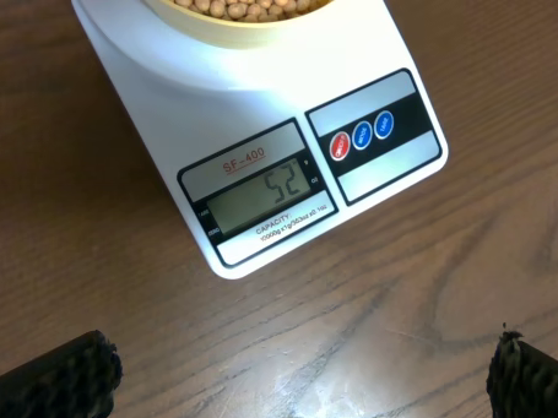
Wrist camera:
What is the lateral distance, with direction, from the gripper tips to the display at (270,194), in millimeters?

left 20 millimeters

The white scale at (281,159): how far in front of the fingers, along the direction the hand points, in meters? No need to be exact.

0.13 meters

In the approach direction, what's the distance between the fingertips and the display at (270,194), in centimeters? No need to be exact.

12 centimeters

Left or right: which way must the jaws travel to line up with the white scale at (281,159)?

left

